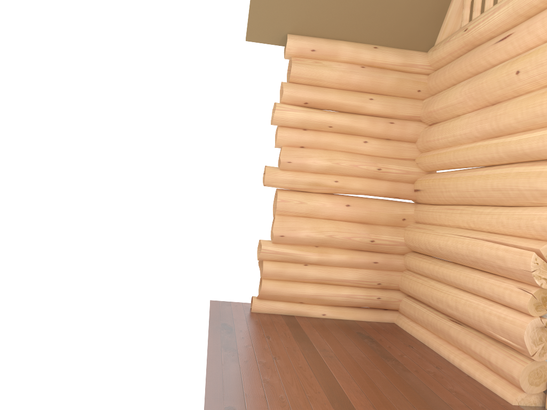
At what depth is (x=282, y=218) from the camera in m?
7.44

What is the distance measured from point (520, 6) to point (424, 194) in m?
2.94

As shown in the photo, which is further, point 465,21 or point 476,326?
point 465,21

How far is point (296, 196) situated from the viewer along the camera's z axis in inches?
295

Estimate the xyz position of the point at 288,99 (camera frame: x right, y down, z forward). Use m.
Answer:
(0.23, -1.63, 7.33)

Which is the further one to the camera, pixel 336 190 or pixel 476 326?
pixel 336 190

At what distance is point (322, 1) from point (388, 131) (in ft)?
7.20

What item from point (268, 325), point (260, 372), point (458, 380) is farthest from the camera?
point (268, 325)

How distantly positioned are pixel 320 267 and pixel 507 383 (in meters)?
3.25

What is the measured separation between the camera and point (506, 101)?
548 cm

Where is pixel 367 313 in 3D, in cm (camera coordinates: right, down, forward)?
(152, 175, 764)

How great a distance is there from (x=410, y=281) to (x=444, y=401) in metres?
2.89

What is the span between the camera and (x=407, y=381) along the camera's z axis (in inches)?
196

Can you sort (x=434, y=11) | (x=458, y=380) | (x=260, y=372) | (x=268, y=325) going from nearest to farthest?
(x=260, y=372) < (x=458, y=380) < (x=268, y=325) < (x=434, y=11)

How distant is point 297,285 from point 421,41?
14.3 ft

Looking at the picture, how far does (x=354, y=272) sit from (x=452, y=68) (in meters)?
3.39

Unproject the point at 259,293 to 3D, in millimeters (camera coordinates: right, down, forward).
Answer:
(-212, 1374, 7362)

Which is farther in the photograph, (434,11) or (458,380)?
(434,11)

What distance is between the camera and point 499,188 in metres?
5.37

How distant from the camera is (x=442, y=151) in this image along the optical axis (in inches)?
269

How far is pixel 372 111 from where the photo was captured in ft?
24.6

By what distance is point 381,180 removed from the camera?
301 inches

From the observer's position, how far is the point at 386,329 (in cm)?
715
